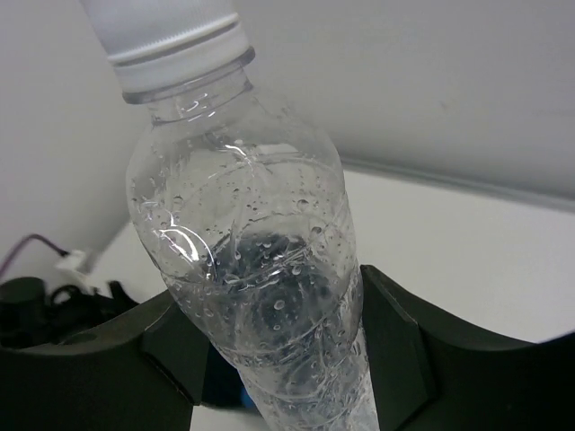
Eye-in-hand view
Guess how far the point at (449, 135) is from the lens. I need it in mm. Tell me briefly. In camera coordinates, the point at (449, 135) has a depth of 628 mm.
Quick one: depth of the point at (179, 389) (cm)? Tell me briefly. Relative to the camera, the point at (179, 389) sits at a depth of 9.7 cm.
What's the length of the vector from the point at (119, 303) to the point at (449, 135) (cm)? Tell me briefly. Straight-line distance, the point at (119, 303) to the point at (449, 135): 62.6 cm.
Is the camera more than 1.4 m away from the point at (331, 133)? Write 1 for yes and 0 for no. 0
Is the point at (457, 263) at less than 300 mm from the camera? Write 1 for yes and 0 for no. 0
